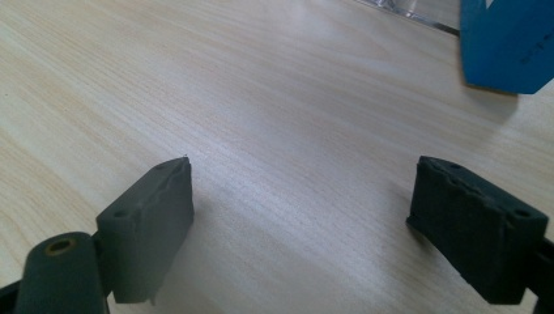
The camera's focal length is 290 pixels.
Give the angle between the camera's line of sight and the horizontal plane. About 62 deg.
